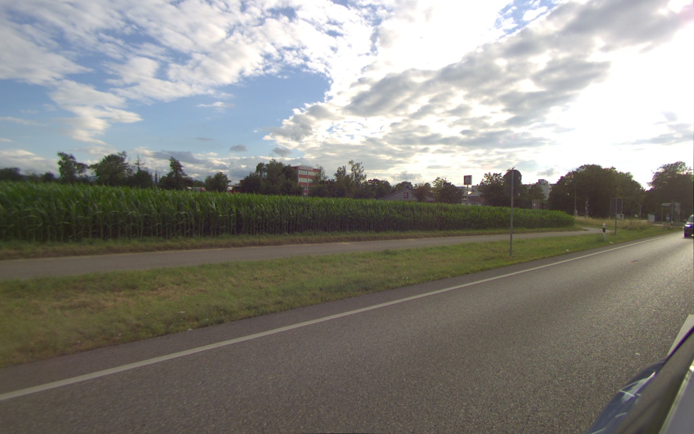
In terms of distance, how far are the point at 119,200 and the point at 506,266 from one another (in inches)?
504

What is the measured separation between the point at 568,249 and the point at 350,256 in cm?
1000

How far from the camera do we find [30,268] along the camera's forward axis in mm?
8586

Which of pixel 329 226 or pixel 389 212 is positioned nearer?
pixel 329 226

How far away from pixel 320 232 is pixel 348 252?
433 centimetres

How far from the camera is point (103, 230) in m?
12.4

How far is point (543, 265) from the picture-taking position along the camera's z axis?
10562 millimetres

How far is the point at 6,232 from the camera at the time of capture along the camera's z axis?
10068mm

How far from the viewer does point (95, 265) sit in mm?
9177

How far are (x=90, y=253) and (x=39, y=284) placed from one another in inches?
151

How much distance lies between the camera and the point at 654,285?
25.0ft

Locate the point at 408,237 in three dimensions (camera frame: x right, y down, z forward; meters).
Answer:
(3.72, 1.33, 20.15)

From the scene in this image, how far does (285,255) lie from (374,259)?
2.97 meters

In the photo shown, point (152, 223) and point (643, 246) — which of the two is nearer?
point (152, 223)

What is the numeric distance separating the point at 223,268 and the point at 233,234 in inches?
253

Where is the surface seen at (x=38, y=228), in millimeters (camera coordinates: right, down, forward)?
(-9371, 470, 11082)

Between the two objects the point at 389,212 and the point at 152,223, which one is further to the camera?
the point at 389,212

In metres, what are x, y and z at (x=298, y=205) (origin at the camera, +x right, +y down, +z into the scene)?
(-2.18, -0.35, 17.76)

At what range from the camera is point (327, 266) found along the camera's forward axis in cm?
1045

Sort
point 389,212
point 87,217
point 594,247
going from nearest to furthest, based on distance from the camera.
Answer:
point 87,217, point 594,247, point 389,212

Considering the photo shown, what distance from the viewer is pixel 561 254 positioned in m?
13.4

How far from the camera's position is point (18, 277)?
25.0 feet

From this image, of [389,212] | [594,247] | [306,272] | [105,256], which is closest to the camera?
[306,272]
